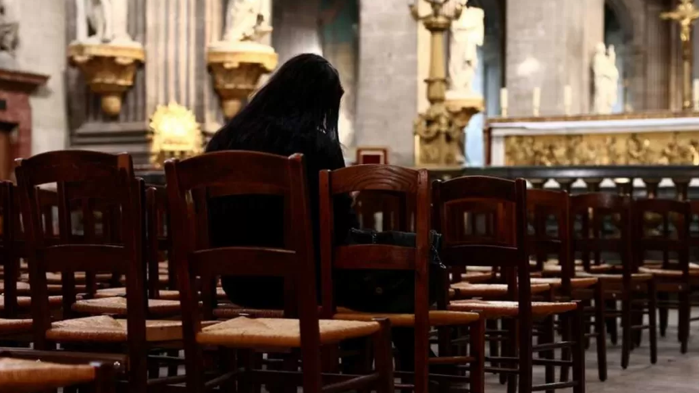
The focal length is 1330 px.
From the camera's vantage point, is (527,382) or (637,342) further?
(637,342)

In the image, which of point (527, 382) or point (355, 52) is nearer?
point (527, 382)

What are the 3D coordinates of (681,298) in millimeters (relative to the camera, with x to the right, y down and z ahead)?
(1979, 607, 7936)

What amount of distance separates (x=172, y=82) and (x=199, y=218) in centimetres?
1022

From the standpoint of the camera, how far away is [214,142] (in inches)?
183

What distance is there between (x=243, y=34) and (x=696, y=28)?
1511 cm

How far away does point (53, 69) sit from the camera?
58.2ft

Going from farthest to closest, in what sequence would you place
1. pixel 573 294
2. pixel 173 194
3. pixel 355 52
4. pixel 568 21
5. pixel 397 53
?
pixel 355 52, pixel 568 21, pixel 397 53, pixel 573 294, pixel 173 194

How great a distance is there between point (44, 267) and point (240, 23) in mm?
10320

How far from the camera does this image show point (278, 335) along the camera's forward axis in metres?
3.56

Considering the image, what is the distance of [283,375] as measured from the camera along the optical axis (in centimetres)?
392

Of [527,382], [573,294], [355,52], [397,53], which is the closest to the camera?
[527,382]

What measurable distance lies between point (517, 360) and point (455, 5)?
10728mm

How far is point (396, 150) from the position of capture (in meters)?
16.6

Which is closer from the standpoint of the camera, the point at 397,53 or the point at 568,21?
the point at 397,53

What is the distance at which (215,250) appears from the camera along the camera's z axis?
3753 millimetres

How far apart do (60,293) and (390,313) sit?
1742 millimetres

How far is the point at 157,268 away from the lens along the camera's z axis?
16.6 ft

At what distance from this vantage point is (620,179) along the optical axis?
14327 millimetres

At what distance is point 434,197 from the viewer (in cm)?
484

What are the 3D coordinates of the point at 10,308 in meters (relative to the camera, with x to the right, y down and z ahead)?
(-1.14, 0.38, 4.48)

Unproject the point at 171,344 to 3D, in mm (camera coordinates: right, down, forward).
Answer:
(-640, 532, 4815)

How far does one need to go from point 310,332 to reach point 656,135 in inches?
570
